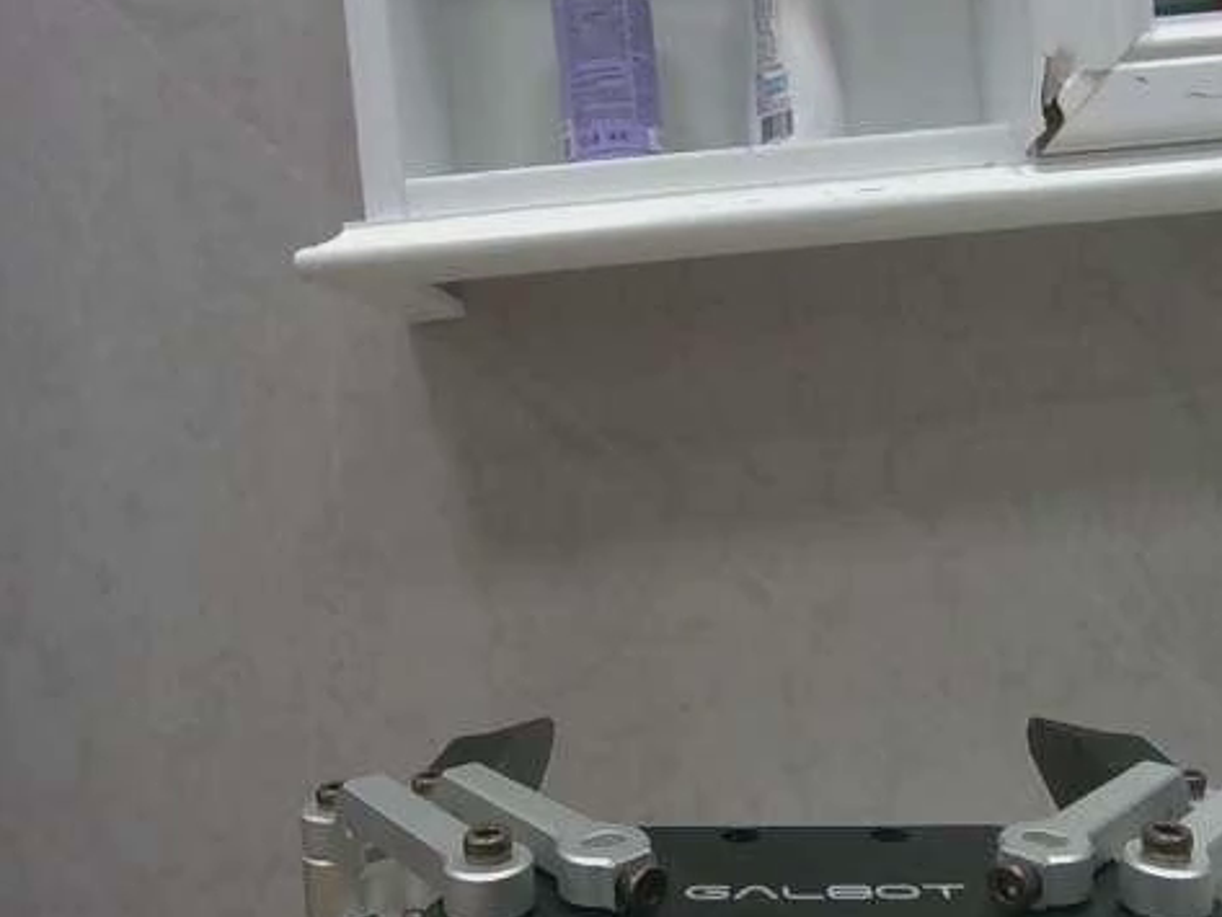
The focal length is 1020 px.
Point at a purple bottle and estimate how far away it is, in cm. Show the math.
Location: (605, 32)
Edges: (556, 31), (652, 23)
Size in pixels = √((652 - 556)² + (31 - 23)²) = 96 px
True size ≈ 4.2 cm
Distance from the camera = focal length · true size / size in pixels = 1020 · 4.2 / 96 = 44.6 cm
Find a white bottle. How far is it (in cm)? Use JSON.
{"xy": [791, 14], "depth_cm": 46.5}
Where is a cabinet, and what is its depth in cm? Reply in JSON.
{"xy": [685, 195], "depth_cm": 41.1}
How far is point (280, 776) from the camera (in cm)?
53.6
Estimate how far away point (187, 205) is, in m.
0.527
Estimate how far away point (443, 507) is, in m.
0.529
